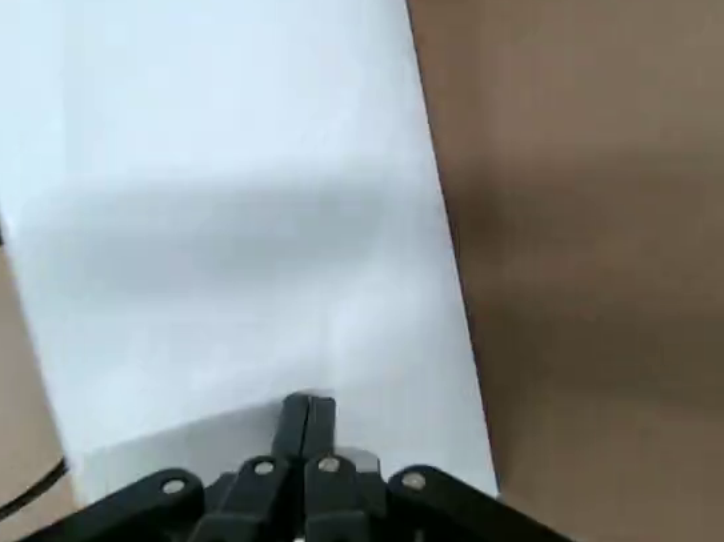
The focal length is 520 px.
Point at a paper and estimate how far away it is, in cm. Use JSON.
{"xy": [222, 184], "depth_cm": 14.4}
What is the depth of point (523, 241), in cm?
18.7
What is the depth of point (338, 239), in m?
0.165
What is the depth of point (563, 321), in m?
0.186
